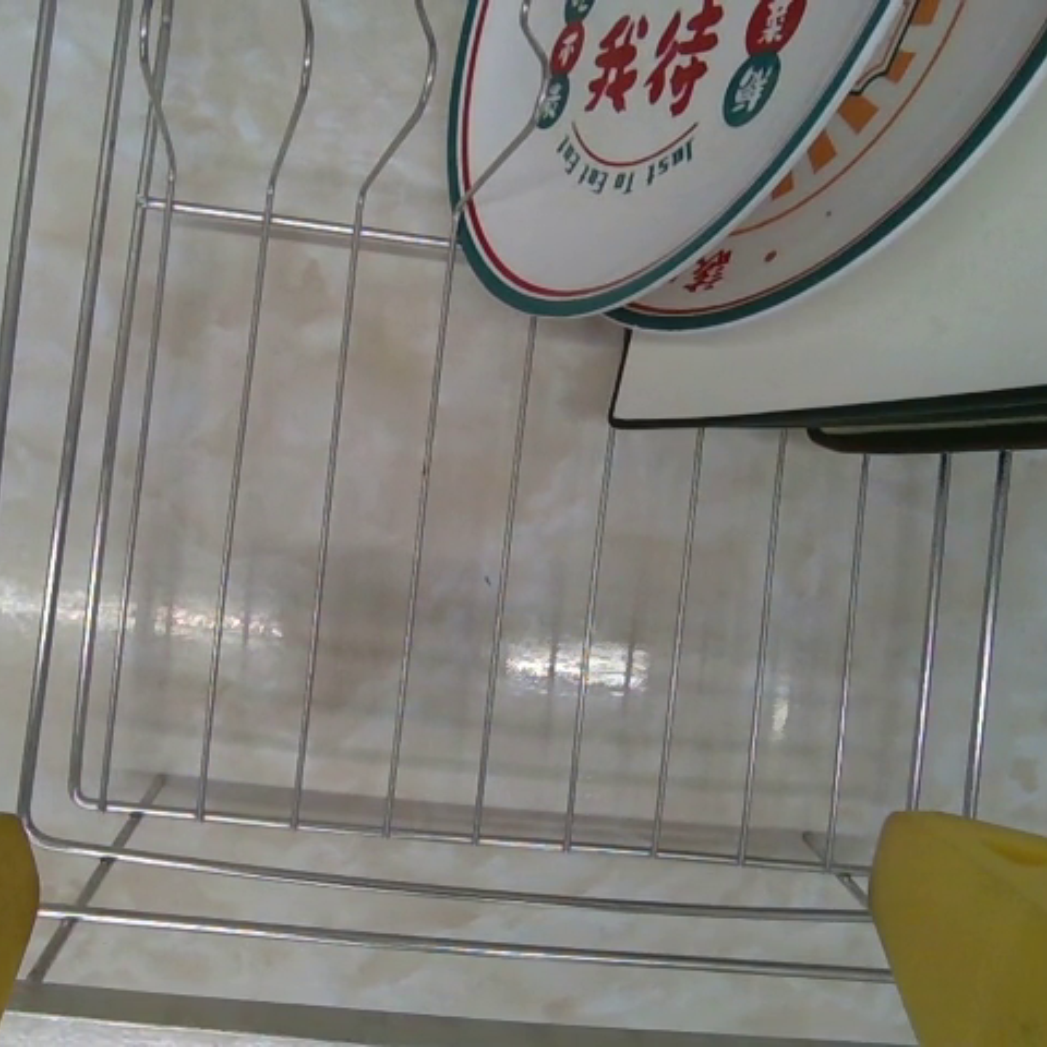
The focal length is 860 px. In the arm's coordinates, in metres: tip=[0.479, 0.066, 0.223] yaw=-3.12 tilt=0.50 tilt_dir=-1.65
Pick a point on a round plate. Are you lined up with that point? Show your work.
Round plate: at (683, 103)
Spot straight below the gripper: (416, 662)
Offset right in the picture ≈ 0.064 m
Offset up in the picture ≈ 0.147 m
Picture right, in the arm's axes = (cos(yaw), sin(yaw)) = (cos(-3.12), sin(-3.12)) = (-1.000, -0.022)
Picture up, in the arm's axes = (-sin(yaw), cos(yaw)) = (0.022, -1.000)
Move = offset right × picture right + offset up × picture up = 0.064 × (-1.000, -0.022) + 0.147 × (0.022, -1.000) = (-0.061, -0.148) m
Target = tip + move = (0.479, 0.066) + (-0.061, -0.148) = (0.418, -0.082) m
Length of the move = √((-0.061)² + (-0.148)²) = 0.160 m
Lined up (within 0.02 m)? 0.160 ≥ 0.02, so no
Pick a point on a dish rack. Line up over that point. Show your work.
Dish rack: at (568, 692)
Spot straight below the gripper: (416, 662)
Offset right in the picture ≈ 0.055 m
Offset up in the picture ≈ -0.011 m
Picture right, in the arm's axes = (cos(yaw), sin(yaw)) = (cos(-3.12), sin(-3.12)) = (-1.000, -0.022)
Picture up, in the arm's axes = (-sin(yaw), cos(yaw)) = (0.022, -1.000)
Move = offset right × picture right + offset up × picture up = 0.055 × (-1.000, -0.022) + (-0.011) × (0.022, -1.000) = (-0.055, 0.010) m
Target = tip + move = (0.479, 0.066) + (-0.055, 0.010) = (0.424, 0.076) m
Length of the move = √((-0.055)² + 0.010²) = 0.056 m
Lined up to begin with (within 0.02 m)? 0.056 ≥ 0.02, so no
